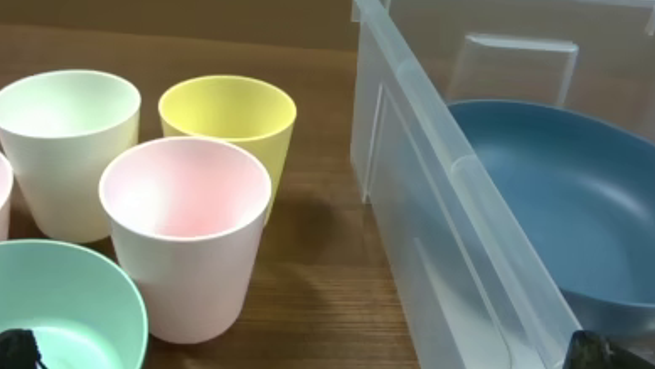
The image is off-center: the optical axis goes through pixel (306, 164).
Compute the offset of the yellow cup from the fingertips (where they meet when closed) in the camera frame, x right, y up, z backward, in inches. (-1.9, 2.7, -9.7)
